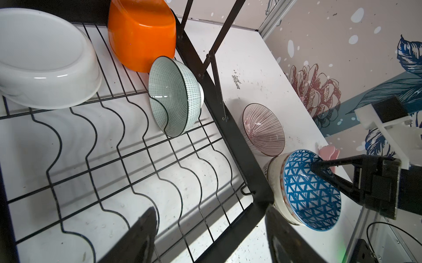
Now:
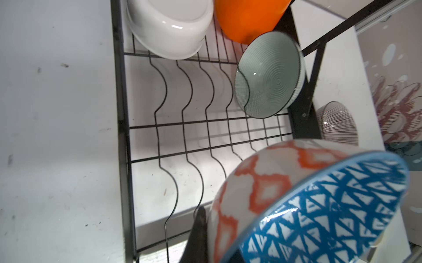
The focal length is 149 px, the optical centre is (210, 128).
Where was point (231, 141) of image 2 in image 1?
[156, 169]
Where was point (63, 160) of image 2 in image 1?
out of view
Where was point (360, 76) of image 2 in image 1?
[276, 70]
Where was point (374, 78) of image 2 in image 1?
[288, 68]
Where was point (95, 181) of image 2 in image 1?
out of view
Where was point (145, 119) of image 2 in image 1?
[35, 184]
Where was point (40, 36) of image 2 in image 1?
out of view
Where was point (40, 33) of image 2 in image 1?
out of view
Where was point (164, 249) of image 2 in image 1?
out of view
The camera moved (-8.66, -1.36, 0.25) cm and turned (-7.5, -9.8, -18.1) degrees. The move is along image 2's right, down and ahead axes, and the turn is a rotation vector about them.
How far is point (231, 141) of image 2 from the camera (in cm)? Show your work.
Same point in image 1: (156, 169)
Lens distortion: small
With the camera's turn undone = (156, 169) rotated by (7.5, 9.8, 18.1) degrees = (178, 134)
Parallax in x = 178 - 231 = -53 px
Pixels from centre = 178 - 210 = -32 px
Depth = (focal length * move right - pixels from centre * move ahead) / parallax = (149 * (-8.66) - (-32) * 0.25) / (-53) = (-1290.34 - (-8)) / (-53) = -1282.34 / (-53) = 24.2 cm
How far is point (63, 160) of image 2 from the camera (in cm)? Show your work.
Same point in image 1: out of view, so can't triangulate
Depth ≈ 16.5 cm
